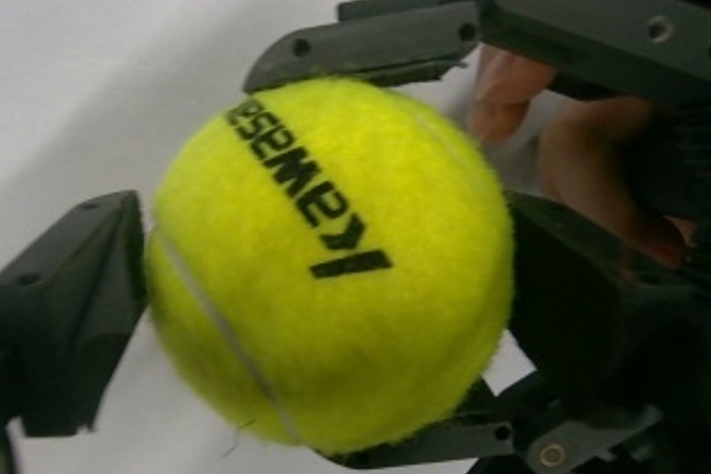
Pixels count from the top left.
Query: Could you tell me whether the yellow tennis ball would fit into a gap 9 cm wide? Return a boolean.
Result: true
